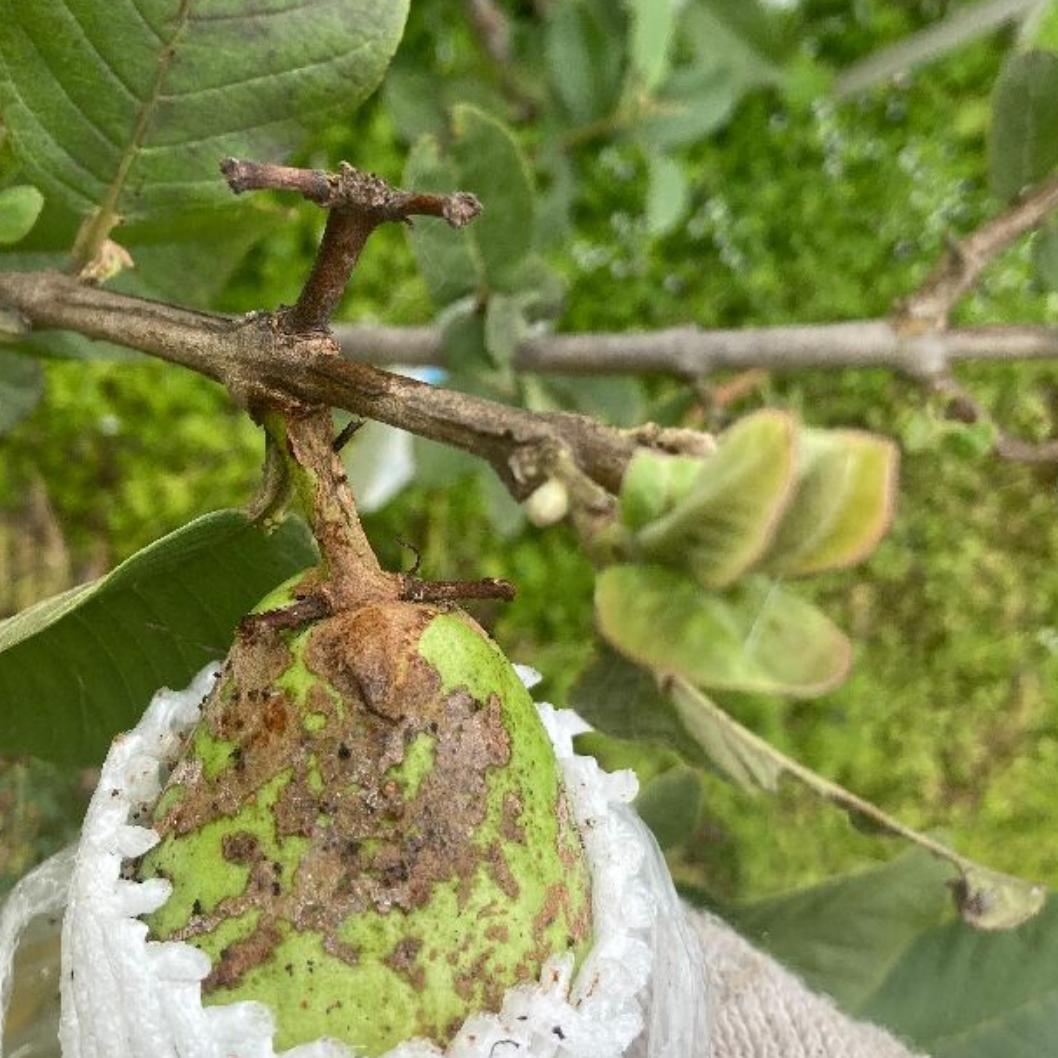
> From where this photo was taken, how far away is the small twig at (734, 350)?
Roughly 500 mm.
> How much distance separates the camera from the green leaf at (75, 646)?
The depth is 368 mm.
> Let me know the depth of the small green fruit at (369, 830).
Depth: 315 mm.
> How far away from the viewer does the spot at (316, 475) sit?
The depth is 325 mm.
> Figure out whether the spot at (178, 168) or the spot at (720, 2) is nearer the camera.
The spot at (178, 168), by the look of it.
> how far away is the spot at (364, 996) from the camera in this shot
Roughly 312 mm from the viewpoint.
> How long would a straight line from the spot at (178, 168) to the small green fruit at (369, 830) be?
roughly 110 mm
